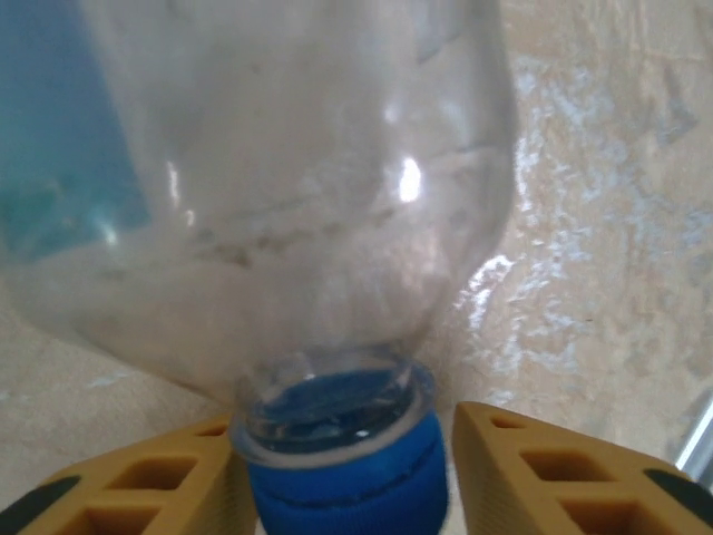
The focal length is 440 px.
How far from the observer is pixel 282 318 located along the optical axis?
0.090 m

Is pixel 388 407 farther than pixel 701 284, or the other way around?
pixel 701 284

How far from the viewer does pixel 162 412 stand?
9.0cm

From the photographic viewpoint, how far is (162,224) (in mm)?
83

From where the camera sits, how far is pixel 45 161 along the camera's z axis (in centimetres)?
7.7

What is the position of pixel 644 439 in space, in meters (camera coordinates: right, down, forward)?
(0.080, 0.048, 0.117)

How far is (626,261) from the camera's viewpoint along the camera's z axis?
0.106 meters

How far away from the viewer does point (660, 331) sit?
0.366 ft

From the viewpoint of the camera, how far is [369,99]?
0.282 feet

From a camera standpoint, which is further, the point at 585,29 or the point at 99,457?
the point at 585,29

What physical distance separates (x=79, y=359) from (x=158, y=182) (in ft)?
0.127

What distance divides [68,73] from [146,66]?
0.50 inches

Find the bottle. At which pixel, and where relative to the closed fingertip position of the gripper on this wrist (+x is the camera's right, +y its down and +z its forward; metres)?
[279,223], offset (-0.015, -0.042, -0.007)

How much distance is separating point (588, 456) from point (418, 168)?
0.059 meters

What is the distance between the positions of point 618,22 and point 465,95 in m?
0.040

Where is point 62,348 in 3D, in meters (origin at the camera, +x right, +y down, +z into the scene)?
(-0.057, 0.016, 0.084)

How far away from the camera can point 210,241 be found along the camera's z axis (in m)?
0.085

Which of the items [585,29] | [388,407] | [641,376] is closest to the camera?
[388,407]
